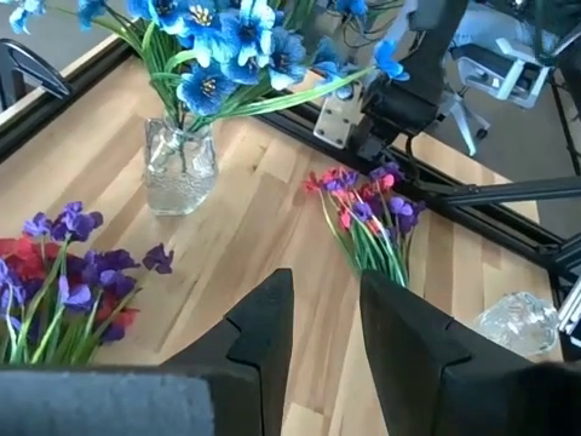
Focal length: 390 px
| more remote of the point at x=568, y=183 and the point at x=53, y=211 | point at x=568, y=183 |
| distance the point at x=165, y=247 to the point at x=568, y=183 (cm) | 51.9 |
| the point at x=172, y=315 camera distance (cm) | 37.8 |
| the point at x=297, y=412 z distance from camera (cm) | 36.8 |
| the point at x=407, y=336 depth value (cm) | 7.2 |
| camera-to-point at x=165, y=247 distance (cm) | 41.5 |
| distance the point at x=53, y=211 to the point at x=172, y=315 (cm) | 16.0 |
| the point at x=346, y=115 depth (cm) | 61.6 |
